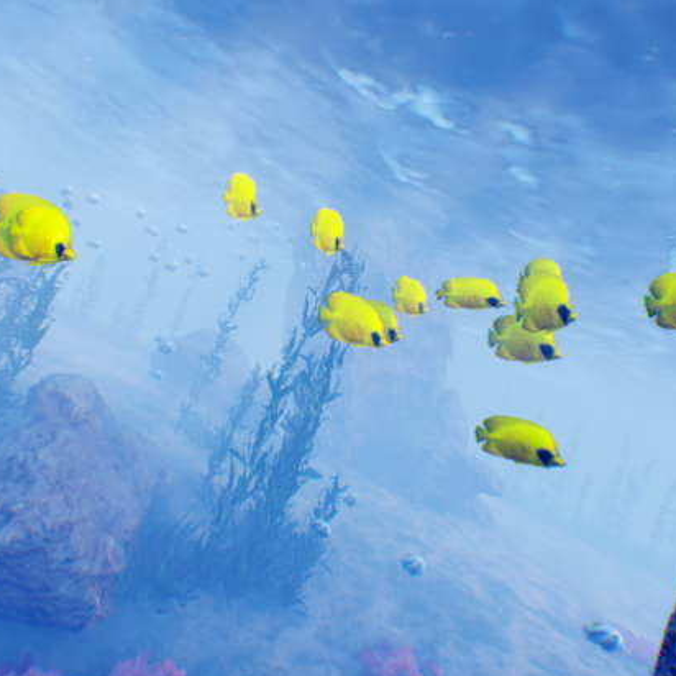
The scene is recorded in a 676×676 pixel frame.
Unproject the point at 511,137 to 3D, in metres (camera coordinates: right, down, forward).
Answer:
(5.01, -5.90, 14.95)

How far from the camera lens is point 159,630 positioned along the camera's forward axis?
36.2 feet

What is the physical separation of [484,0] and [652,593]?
30.2m

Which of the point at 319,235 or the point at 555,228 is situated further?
the point at 555,228

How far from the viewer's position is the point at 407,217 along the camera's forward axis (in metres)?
25.8

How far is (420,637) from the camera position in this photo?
536 inches

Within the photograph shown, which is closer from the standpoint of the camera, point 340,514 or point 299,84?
point 299,84

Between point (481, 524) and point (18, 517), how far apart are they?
23228 mm

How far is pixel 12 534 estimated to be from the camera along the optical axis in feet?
30.1

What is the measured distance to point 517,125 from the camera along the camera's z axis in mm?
14241

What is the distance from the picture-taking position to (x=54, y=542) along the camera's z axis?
9.57m

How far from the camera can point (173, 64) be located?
18.6 m

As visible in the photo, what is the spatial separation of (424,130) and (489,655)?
14.6m

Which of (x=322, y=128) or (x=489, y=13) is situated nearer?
(x=489, y=13)

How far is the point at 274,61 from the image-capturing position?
51.2 ft

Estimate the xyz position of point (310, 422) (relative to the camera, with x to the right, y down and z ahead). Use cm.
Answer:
(-69, 201, 1320)

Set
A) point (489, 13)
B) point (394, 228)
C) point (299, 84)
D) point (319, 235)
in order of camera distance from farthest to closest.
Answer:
point (394, 228) → point (299, 84) → point (489, 13) → point (319, 235)

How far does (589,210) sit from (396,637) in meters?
14.2

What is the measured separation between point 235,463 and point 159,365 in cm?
1283

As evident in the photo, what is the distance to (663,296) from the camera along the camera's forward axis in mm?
4169

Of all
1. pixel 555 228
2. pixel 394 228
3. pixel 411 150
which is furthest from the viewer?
pixel 394 228

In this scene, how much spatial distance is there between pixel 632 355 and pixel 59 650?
3674 centimetres

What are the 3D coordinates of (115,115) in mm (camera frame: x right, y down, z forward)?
(-12390, -12454, 27681)
